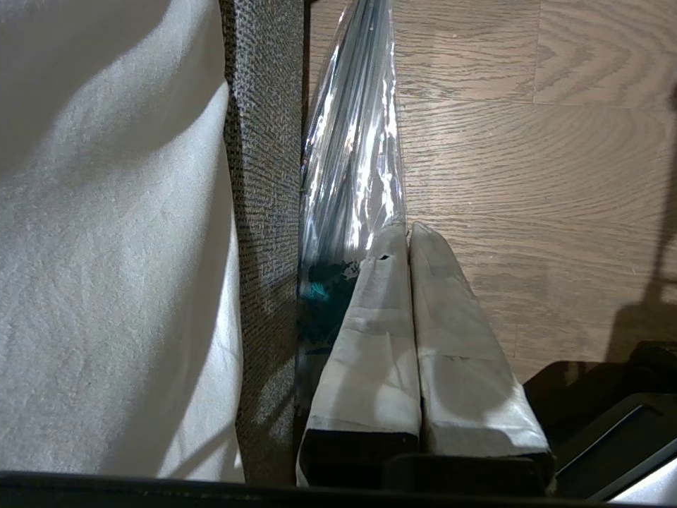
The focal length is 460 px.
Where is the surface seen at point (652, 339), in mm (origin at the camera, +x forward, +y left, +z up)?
(540, -385, -104)

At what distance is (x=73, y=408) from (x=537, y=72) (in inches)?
22.02

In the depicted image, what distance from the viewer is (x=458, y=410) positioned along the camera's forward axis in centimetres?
7.2

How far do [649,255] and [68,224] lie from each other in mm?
605

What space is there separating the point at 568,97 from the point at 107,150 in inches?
20.95

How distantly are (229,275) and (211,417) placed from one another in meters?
0.063

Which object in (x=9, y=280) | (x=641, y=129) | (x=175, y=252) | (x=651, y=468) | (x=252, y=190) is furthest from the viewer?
(x=641, y=129)

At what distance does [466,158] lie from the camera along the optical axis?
53.5 centimetres

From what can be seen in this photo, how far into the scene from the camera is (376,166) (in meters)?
0.495

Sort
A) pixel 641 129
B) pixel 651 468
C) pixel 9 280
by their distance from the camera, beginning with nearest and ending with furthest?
pixel 9 280
pixel 651 468
pixel 641 129

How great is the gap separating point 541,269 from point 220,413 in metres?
0.452

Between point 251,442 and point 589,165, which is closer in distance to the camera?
point 251,442

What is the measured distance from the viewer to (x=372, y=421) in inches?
2.75

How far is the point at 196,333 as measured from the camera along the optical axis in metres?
0.185

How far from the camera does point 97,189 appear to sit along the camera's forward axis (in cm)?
12.5

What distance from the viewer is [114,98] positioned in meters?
0.132

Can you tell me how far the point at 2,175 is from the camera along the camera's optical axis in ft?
0.312

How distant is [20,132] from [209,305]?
108mm

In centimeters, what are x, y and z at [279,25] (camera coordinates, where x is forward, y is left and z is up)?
(31.6, 4.0, 15.6)

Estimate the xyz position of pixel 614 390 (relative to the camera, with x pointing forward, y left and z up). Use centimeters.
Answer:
(54.8, -34.2, -16.9)

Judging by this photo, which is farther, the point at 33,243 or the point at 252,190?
the point at 252,190

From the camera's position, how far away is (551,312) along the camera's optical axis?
546 mm

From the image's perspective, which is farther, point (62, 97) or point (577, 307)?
point (577, 307)
